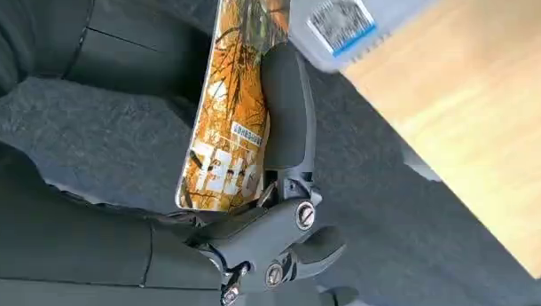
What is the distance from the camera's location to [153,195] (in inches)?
56.39

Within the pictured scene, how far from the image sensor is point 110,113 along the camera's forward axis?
112.3 cm

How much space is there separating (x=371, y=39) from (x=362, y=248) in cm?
189.9

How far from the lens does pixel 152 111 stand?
1.14 m

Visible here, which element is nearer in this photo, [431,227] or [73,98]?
[73,98]

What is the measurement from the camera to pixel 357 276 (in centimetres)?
216.4

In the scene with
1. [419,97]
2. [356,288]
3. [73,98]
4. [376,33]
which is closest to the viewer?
[376,33]

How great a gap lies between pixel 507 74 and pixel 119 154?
1212 mm

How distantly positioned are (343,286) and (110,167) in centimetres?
153.7

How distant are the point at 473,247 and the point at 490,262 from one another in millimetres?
300

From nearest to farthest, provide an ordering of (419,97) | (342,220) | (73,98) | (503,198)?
(419,97) → (503,198) → (73,98) → (342,220)

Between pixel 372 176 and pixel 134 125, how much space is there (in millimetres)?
910

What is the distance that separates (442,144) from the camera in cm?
26.3

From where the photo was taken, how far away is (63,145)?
3.898ft

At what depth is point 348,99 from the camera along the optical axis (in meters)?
1.21

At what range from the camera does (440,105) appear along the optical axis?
9.31 inches

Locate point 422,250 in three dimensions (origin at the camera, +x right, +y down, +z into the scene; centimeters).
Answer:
(79.8, 51.2, 204.6)

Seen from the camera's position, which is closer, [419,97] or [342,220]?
[419,97]

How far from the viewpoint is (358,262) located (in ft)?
6.68

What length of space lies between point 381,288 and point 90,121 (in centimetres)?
192.4

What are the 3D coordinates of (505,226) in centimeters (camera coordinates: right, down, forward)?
(21.9, 6.9, 36.2)

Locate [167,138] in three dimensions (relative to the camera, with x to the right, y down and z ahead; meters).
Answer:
(-0.334, -0.046, 1.232)

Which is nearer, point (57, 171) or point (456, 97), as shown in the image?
point (456, 97)
